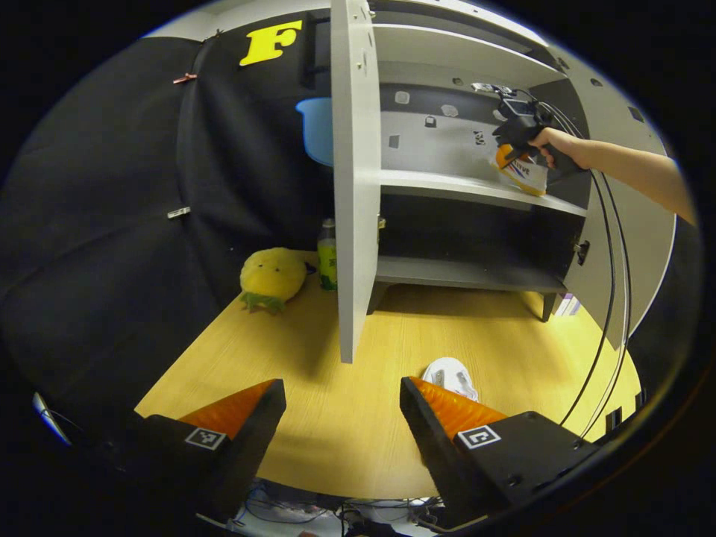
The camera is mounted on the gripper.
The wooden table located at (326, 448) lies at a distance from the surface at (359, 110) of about 43 cm.
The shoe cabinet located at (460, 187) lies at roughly 37 cm from the camera.
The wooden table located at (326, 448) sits 24 cm from the camera.
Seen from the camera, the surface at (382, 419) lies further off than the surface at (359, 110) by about 14 cm.
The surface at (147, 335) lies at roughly 58 cm from the camera.
